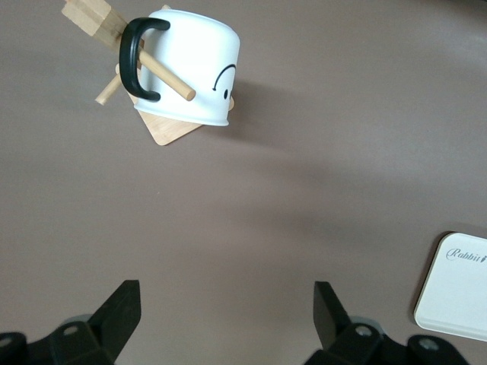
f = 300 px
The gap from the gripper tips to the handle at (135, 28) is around 0.199 metres.
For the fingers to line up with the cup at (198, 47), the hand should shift 0.028 metres to the left.
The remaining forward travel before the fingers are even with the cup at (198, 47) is 0.087 metres.
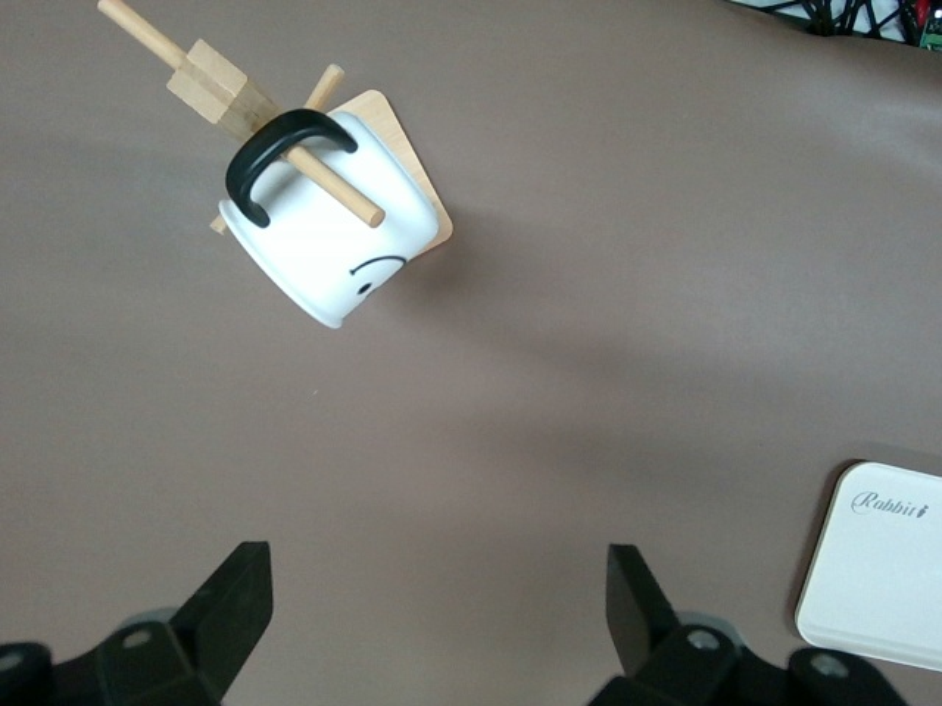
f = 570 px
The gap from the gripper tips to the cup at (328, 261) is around 0.182 metres.
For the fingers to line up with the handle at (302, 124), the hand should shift 0.068 metres to the left.
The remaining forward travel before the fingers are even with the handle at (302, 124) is 0.106 metres.
